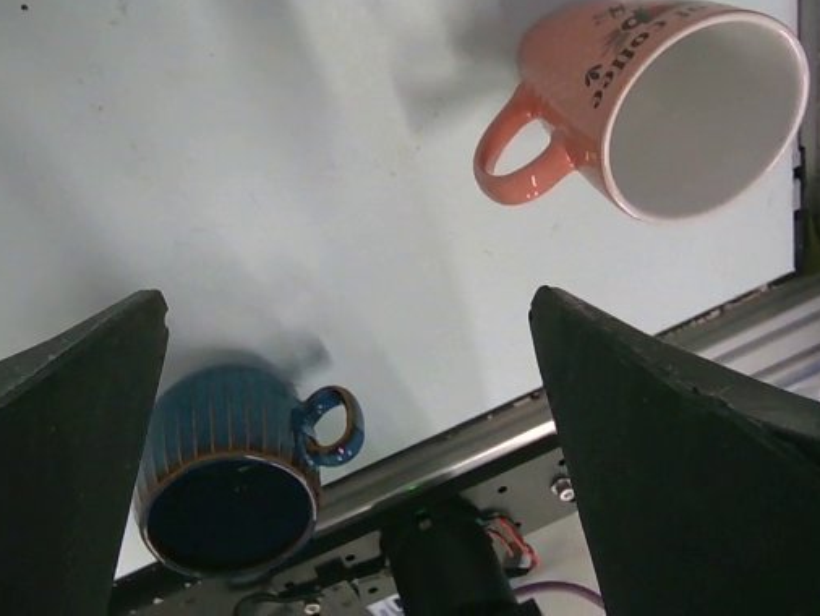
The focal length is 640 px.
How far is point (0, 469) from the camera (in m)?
0.080
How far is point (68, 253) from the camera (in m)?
0.259
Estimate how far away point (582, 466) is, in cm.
11.8
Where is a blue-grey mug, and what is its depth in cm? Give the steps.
Location: (217, 412)
Endpoints: (221, 575), (271, 372)
Apparent size = √((271 − 221)² + (575 − 372)²) = 209 px
Real size ≈ 9.1 cm
Depth = focal length × real size / apparent size = 640 × 9.1 / 209 = 27.9 cm
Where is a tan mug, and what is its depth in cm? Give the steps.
Location: (671, 98)
Endpoints: (516, 92), (798, 125)
Apparent size = √((798 − 516)² + (125 − 92)²) = 284 px
Real size ≈ 9.3 cm
Depth = focal length × real size / apparent size = 640 × 9.3 / 284 = 21.0 cm
